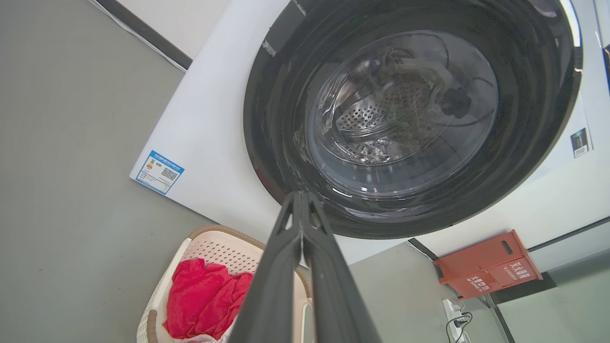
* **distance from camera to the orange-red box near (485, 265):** 1.63 m
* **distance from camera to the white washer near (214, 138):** 0.45 m
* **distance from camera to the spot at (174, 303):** 0.46 m
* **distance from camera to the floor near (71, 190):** 0.45 m
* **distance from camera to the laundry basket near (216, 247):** 0.50 m
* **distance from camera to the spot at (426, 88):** 0.39 m
